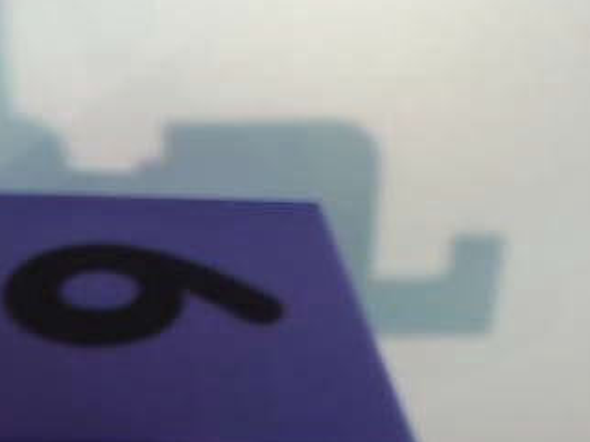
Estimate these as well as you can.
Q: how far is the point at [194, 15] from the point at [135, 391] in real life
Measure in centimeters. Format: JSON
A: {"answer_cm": 5.4}
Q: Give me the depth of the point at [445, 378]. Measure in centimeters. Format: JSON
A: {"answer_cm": 14.3}
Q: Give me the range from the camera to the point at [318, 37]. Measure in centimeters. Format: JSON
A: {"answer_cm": 11.2}
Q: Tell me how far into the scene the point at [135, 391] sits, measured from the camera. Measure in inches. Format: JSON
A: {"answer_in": 3.0}
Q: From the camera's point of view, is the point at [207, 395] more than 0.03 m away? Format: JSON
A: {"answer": true}
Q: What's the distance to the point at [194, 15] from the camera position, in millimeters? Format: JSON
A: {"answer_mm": 108}
